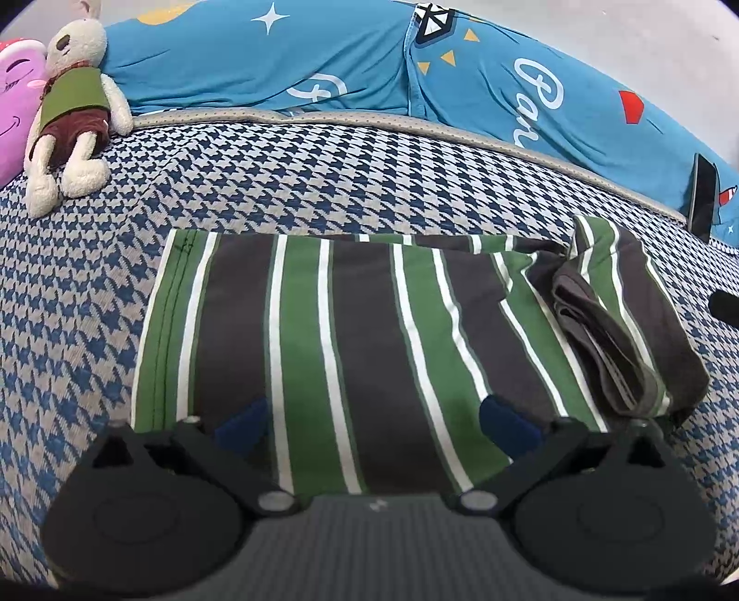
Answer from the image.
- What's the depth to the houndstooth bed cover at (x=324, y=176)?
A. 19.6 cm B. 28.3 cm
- B. 28.3 cm
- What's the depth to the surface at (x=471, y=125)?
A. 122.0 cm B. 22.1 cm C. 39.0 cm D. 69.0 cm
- C. 39.0 cm
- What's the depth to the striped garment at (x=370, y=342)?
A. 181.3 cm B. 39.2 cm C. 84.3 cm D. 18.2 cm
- D. 18.2 cm
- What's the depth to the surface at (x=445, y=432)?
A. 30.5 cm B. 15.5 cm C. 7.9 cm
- B. 15.5 cm
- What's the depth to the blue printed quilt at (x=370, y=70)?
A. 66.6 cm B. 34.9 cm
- B. 34.9 cm
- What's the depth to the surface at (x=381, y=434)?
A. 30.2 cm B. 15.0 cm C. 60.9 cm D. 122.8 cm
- B. 15.0 cm
